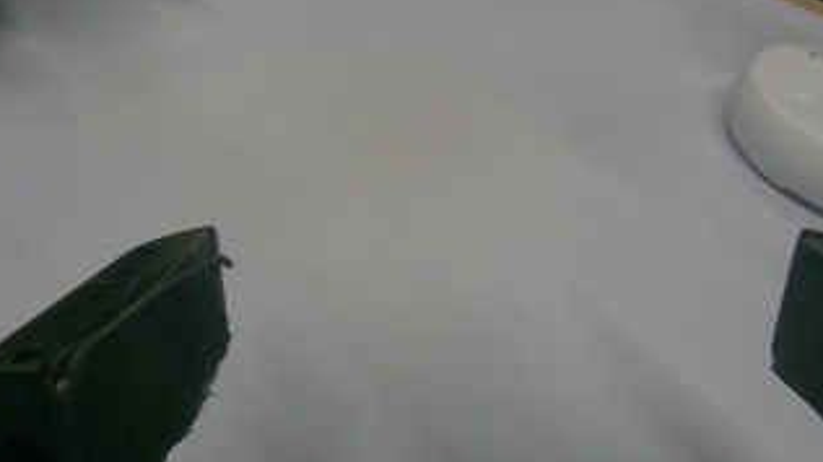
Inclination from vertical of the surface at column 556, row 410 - 90 degrees
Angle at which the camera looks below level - 45 degrees
